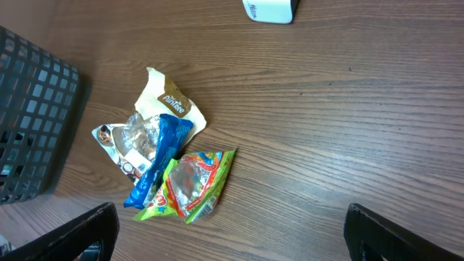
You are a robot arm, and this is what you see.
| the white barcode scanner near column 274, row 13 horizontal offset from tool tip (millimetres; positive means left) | -75 |
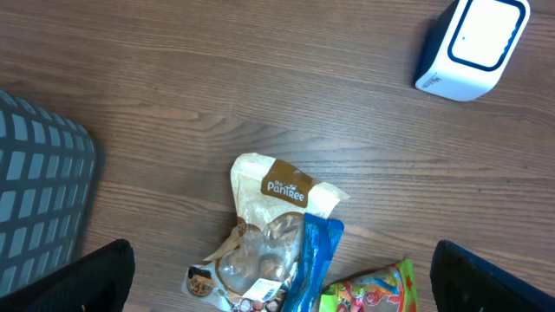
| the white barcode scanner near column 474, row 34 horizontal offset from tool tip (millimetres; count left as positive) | -249 |
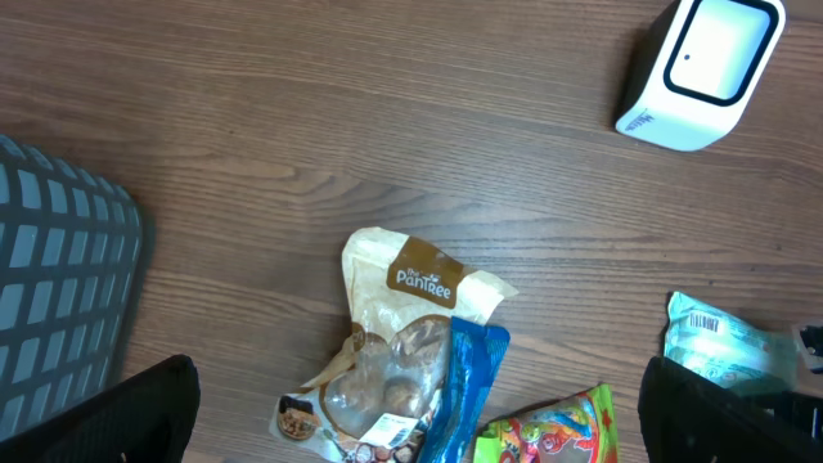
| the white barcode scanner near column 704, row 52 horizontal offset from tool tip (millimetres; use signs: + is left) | -250 |
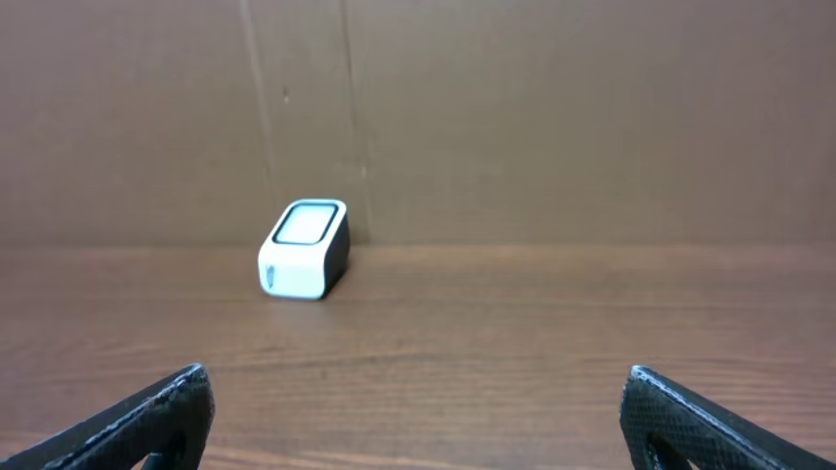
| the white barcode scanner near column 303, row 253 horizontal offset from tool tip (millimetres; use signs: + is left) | 135 |
